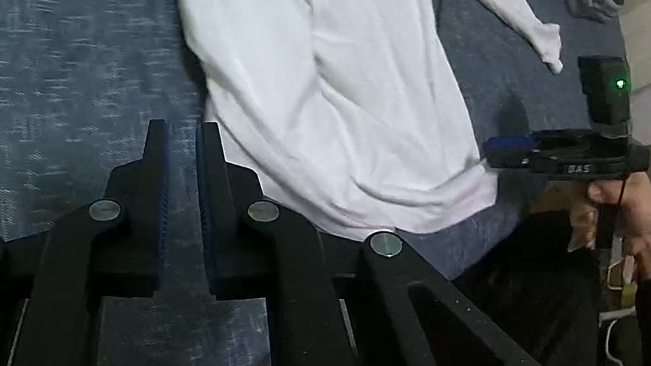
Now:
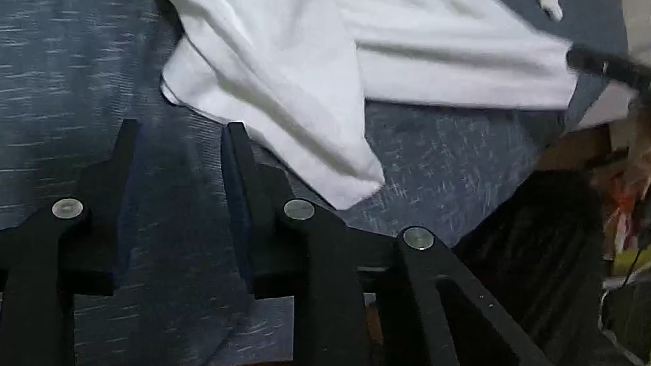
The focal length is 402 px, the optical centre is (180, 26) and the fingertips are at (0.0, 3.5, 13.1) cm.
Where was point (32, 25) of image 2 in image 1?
[125, 100]
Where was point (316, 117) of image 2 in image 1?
[320, 183]
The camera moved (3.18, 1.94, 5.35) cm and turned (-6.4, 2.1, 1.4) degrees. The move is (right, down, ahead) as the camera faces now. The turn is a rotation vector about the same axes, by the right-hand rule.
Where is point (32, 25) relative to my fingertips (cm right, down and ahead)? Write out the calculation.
In image 1: (125, 100)
Lens distortion: too large to triangulate
Depth ≈ 19.0 cm
Right of the camera ≈ -7.4 cm
Down from the camera ≈ -0.1 cm
Offset = (right, down, depth) - fingertips = (-7.4, -0.1, 19.0) - (0.0, 3.5, 13.1) = (-7.4, -3.6, 5.9) cm
Between the fingers? no
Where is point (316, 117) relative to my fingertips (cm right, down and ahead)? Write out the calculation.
In image 1: (320, 183)
Lens distortion: too large to triangulate
Depth ≈ 19.7 cm
Right of the camera ≈ 7.1 cm
Down from the camera ≈ 4.7 cm
Offset = (right, down, depth) - fingertips = (7.1, 4.7, 19.7) - (0.0, 3.5, 13.1) = (7.1, 1.2, 6.6) cm
Between the fingers? no
